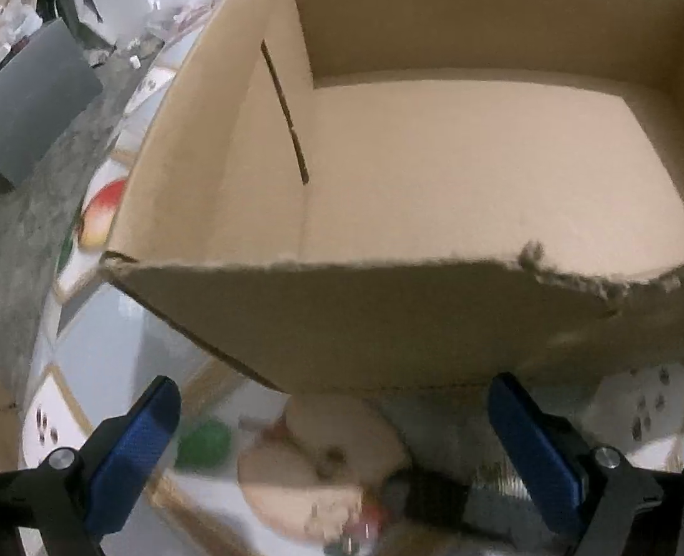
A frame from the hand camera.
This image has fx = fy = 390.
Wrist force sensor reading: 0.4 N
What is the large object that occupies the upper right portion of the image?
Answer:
An open cardboard box
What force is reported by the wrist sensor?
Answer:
The wrist sensor reports a force of 0.4 N.
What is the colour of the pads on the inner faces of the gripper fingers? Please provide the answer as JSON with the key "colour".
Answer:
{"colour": "blue"}
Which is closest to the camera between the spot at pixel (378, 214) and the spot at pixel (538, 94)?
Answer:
spot at pixel (378, 214)
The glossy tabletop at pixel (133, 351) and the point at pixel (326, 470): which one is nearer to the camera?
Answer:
point at pixel (326, 470)
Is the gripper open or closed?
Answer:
Open
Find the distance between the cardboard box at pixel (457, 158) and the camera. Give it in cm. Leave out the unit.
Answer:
19.2
